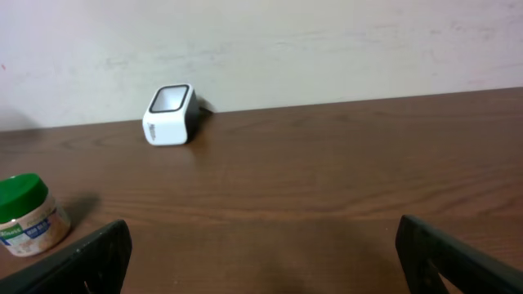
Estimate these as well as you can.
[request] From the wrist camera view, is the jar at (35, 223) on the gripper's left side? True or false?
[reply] true
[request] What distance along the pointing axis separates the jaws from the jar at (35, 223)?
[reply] approx. 17 cm
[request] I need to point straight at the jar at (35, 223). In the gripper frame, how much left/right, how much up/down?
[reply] left 26 cm / down 14 cm
